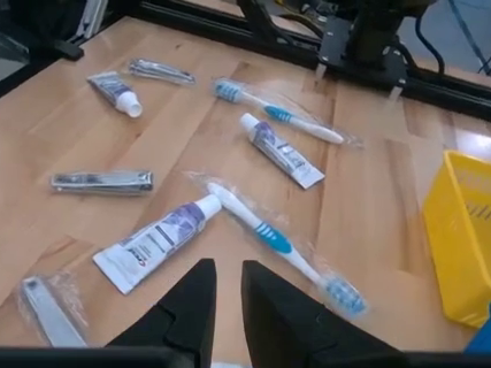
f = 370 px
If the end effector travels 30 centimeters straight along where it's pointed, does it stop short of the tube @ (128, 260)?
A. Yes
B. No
B.
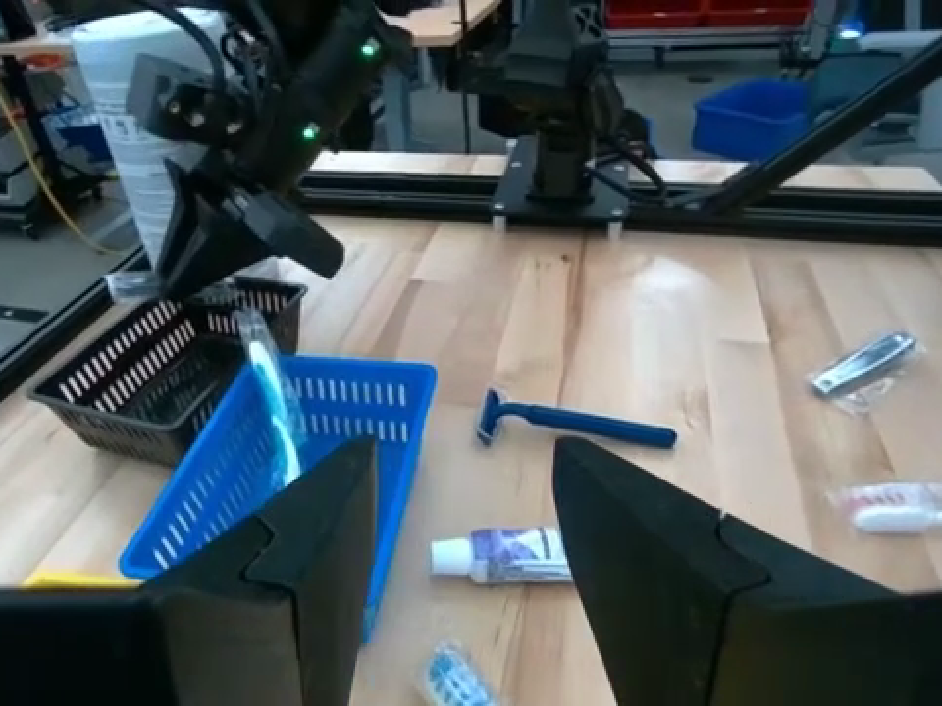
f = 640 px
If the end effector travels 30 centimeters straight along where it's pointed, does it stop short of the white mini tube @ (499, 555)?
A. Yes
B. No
B.
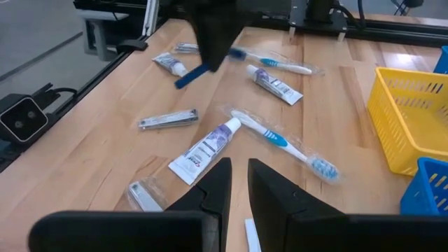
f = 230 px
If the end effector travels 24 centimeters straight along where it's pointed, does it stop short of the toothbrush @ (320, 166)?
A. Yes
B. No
B.
